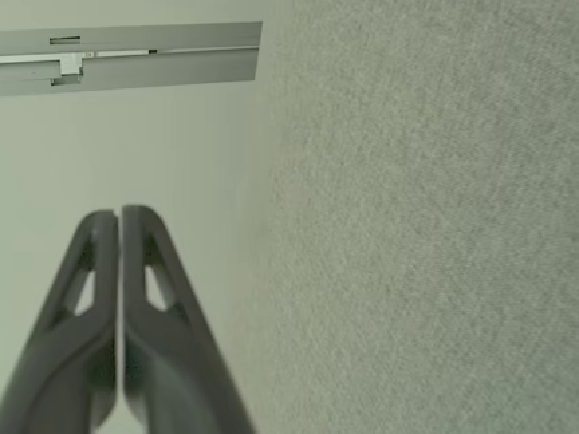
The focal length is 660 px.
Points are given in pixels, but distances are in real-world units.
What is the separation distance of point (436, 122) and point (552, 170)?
4.9cm

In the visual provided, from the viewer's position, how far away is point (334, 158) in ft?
1.00

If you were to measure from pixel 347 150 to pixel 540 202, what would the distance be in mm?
107

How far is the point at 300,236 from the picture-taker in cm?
34.8

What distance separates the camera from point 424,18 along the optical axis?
0.771 feet

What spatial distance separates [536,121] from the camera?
0.19 meters

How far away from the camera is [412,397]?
261mm

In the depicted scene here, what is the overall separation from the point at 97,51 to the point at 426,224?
573 millimetres

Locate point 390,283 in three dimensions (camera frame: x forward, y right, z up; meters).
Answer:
(0.267, 0.035, -0.024)

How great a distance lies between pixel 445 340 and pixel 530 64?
0.09 metres

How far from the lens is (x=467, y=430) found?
23.5 centimetres

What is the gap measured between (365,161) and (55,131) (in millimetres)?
571

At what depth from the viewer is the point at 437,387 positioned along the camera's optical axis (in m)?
0.25

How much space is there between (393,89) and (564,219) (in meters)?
0.09

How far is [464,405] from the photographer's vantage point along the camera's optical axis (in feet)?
0.77

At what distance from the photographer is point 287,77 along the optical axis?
36.0cm

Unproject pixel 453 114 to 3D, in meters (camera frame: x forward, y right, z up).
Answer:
(0.224, 0.048, 0.032)

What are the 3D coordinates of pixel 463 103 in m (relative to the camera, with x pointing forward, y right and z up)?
(0.220, 0.050, 0.035)
